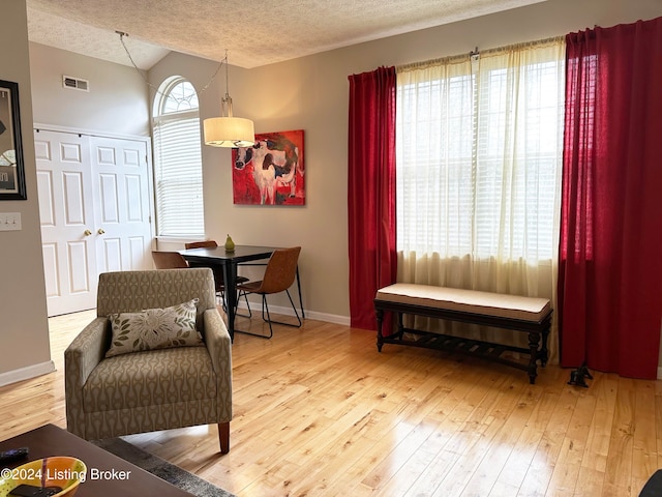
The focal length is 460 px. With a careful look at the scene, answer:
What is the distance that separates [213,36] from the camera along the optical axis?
3979mm

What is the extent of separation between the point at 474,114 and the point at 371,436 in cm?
249

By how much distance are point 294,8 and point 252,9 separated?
1.00 feet

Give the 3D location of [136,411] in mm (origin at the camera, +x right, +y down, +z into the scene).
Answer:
(-876, 732, 2088)

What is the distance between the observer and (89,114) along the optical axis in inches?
212

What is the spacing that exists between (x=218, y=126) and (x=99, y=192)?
7.94 ft

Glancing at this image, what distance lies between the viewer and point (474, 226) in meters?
3.67

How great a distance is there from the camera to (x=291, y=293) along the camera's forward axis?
492cm

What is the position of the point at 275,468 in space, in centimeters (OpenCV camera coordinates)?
(-25, 101, 213)

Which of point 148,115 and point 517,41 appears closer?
point 517,41

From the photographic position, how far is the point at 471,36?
3.62m

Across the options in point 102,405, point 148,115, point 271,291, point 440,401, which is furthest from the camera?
point 148,115

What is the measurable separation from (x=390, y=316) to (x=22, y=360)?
111 inches

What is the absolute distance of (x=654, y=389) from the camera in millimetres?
2938

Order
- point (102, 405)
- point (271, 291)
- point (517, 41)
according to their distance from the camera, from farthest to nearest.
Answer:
point (271, 291)
point (517, 41)
point (102, 405)

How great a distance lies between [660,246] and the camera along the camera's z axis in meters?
2.97

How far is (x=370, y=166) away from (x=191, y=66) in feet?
9.20

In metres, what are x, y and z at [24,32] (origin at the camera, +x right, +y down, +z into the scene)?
(-2.10, -1.48, 3.19)

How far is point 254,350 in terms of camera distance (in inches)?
151

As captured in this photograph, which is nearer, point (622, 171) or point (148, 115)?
point (622, 171)

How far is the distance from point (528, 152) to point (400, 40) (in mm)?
1497

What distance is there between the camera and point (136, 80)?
231 inches

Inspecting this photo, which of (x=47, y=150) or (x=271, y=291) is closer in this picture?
(x=271, y=291)
